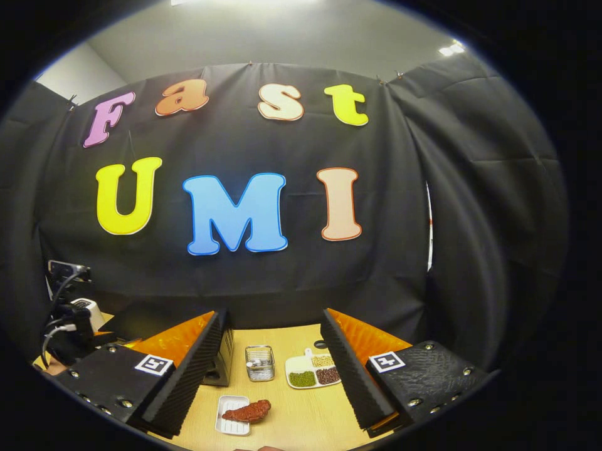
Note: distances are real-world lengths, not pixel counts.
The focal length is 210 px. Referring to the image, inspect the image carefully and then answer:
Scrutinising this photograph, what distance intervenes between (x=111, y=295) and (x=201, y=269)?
427 mm

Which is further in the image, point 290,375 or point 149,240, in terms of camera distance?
point 149,240

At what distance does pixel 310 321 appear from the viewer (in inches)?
26.79

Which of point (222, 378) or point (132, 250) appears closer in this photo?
point (222, 378)

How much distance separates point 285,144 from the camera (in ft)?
2.043

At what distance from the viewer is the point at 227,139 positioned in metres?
0.571

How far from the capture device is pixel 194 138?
54.0 centimetres

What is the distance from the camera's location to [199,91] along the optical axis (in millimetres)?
528

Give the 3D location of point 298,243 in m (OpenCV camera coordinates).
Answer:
(-0.008, 0.068, 0.651)

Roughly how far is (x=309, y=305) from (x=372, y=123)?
33.93 inches

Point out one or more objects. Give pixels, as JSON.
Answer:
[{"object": "small white tray", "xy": [230, 425]}, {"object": "wire basket", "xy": [259, 363]}]

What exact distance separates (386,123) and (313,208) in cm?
57.6

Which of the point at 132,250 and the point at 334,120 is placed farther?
the point at 334,120

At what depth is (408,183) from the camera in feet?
2.410

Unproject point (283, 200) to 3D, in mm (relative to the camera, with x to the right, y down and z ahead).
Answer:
(-55, -89, 630)

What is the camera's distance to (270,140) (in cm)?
60.9

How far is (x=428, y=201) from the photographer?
0.740 metres

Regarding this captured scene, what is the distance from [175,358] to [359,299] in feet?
2.512
